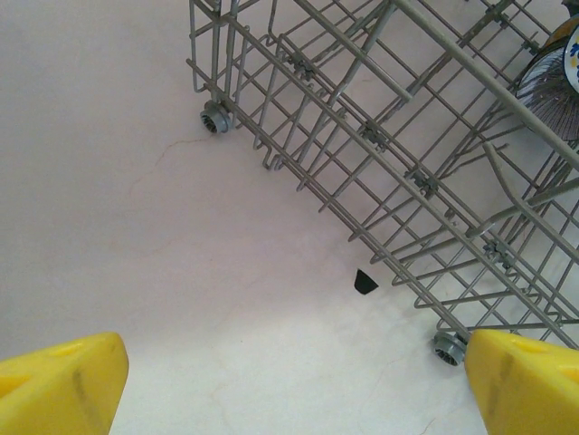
Question: What's the z-distance of pixel (132,282) from the camera, in centimeters? Reply in plain English.
Answer: In camera coordinates, pixel (132,282) has a depth of 31.9 cm.

Question: Can you tell me whether pixel (22,185) or pixel (535,220) is closer to the camera? Reply in plain English.
Answer: Of pixel (22,185) and pixel (535,220), the shallower in depth is pixel (535,220).

Question: In terms of distance from the camera, does pixel (72,72) exceed pixel (207,402)? Reply YES or NO.
Answer: YES

Question: Determine whether pixel (492,270) or pixel (290,191) is closer to the camera. Reply in plain English.
Answer: When pixel (492,270) and pixel (290,191) are compared by distance to the camera, the closer is pixel (492,270).

